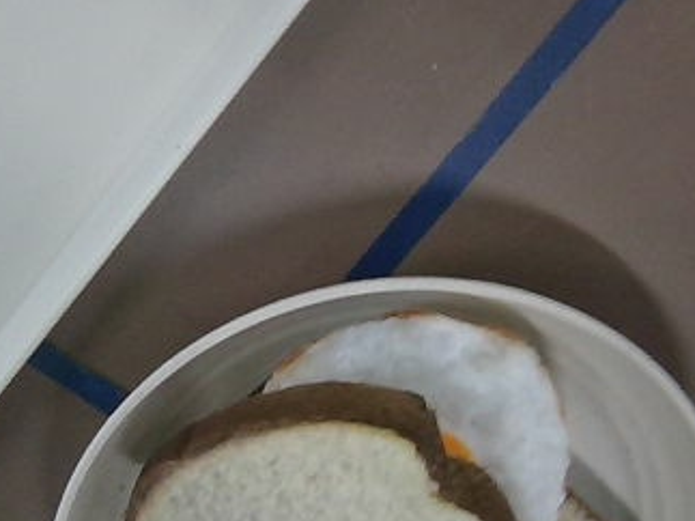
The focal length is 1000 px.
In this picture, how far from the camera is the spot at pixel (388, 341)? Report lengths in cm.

About 26.4 centimetres

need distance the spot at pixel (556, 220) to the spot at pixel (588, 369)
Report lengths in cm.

About 4.3 centimetres

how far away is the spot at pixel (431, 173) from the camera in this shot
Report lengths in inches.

About 10.7 inches

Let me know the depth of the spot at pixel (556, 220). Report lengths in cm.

About 28.1 centimetres

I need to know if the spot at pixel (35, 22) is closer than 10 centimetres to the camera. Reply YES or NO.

NO

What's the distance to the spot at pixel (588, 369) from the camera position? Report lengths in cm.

About 28.5 centimetres

